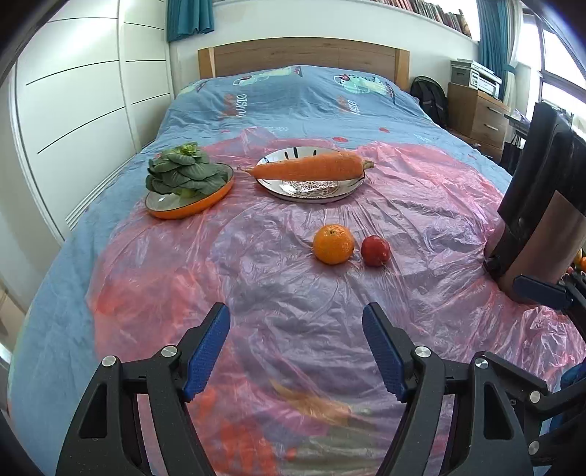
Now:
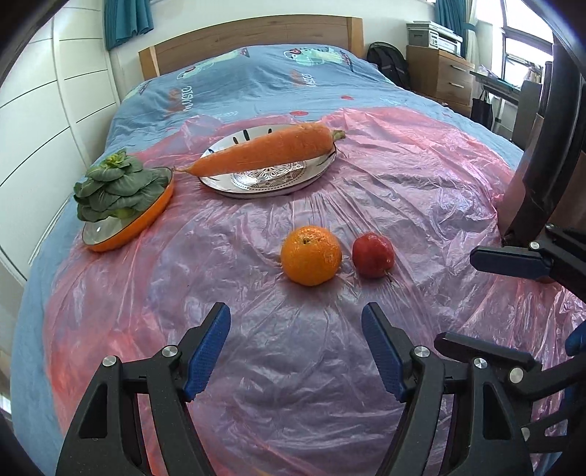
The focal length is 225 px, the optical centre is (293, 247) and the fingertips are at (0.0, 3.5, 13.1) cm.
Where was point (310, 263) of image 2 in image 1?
[332, 247]
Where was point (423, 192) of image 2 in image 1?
[424, 216]
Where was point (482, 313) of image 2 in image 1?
[452, 306]
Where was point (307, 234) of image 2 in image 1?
[333, 228]
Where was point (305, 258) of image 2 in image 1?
[329, 243]
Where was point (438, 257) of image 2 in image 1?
[424, 261]
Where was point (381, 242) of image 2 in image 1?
[382, 243]
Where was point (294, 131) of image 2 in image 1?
[335, 156]
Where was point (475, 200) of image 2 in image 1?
[468, 229]
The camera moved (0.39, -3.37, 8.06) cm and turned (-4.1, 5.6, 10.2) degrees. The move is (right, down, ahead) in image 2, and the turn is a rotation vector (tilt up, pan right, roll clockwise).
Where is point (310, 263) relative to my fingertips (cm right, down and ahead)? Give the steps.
In image 1: (332, 247)
Lens distortion: small
Corrected for the turn = (332, 247) rotated by (4.1, -5.6, -10.2) degrees = (308, 226)
Disparity in y = 226 - 263 = -37 px
Pixels from centre = 226 - 247 = -21 px
Depth = (focal length * move down - pixels from centre * move ahead) / disparity = (225 * (-3.37) - (-21) * 8.06) / (-37) = (-758.25 - (-169.26)) / (-37) = -588.99 / (-37) = 15.9 cm
Right of the camera = (x - centre x) * depth / focal length = (310 - 293) * 15.9 / 225 = 1.2 cm
Down from the camera = (y - centre y) * depth / focal length = (263 - 247) * 15.9 / 225 = 1.1 cm
Offset = (right, down, depth) - fingertips = (1.2, 1.1, 15.9) - (0.0, 3.5, 13.1) = (1.2, -2.4, 2.8) cm
Would the fingertips close on that exact spot? no
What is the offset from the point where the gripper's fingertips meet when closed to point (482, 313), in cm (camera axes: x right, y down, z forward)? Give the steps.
In image 1: (452, 306)
Lens distortion: too large to triangulate
Estimated depth: about 12.9 cm
Right of the camera: about 15.3 cm
Down from the camera: about 5.3 cm
Offset = (right, down, depth) - fingertips = (15.3, 5.3, 12.9) - (0.0, 3.5, 13.1) = (15.3, 1.8, -0.2) cm
Would the fingertips close on that exact spot? no
